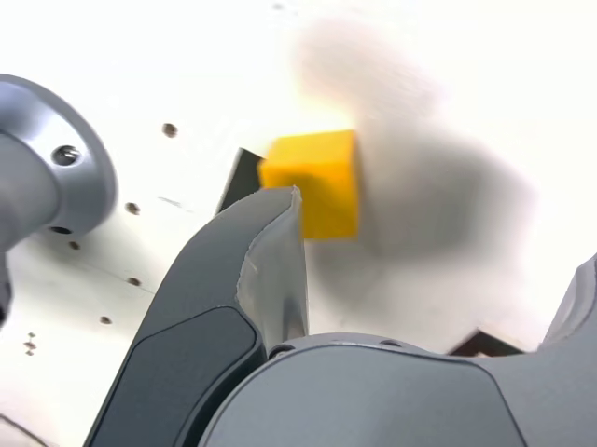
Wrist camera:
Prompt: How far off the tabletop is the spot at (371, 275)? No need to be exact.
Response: Approx. 0 mm

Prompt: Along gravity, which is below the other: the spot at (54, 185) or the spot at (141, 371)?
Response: The spot at (54, 185)

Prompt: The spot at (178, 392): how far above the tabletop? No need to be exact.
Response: Approx. 151 mm

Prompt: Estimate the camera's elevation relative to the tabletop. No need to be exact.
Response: Approx. 183 mm

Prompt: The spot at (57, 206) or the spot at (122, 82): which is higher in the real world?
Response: The spot at (57, 206)

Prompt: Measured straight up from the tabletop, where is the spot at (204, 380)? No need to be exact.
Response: Approx. 149 mm

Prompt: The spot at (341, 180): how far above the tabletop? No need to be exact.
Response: Approx. 41 mm

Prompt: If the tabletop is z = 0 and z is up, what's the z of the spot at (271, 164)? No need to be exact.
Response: Approx. 37 mm

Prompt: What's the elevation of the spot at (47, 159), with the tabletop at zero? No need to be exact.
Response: Approx. 22 mm

